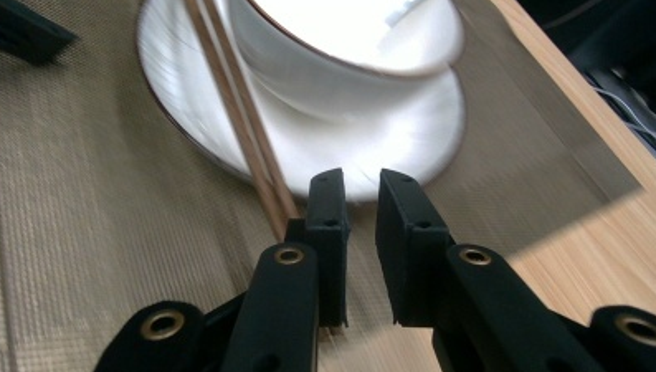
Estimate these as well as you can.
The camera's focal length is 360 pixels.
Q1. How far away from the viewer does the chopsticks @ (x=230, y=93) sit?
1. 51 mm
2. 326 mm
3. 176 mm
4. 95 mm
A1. 3

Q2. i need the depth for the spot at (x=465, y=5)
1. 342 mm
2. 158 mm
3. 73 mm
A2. 1

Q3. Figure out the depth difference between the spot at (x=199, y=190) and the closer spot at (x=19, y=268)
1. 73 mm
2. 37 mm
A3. 2

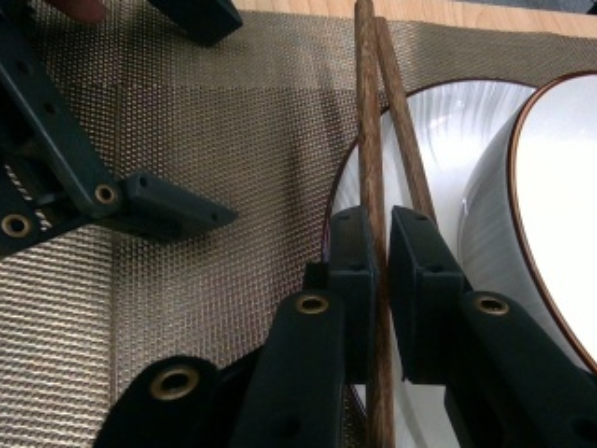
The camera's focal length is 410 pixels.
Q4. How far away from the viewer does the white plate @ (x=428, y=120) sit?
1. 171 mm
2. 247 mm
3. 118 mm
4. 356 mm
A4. 1

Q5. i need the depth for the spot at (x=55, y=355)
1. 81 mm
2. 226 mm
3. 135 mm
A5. 3

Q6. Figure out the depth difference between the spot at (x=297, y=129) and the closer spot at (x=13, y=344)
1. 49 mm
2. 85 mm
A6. 1

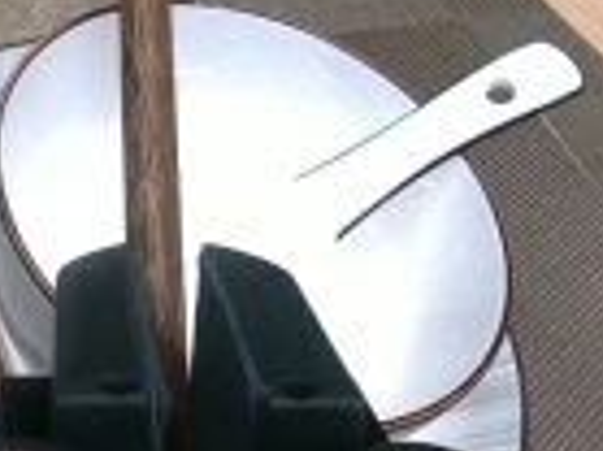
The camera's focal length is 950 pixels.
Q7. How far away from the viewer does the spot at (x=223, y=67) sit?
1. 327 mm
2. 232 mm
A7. 2

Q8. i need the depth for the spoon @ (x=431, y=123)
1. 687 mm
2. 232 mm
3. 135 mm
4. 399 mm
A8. 2

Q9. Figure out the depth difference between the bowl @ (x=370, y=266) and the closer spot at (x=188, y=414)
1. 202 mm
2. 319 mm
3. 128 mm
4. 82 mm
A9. 3

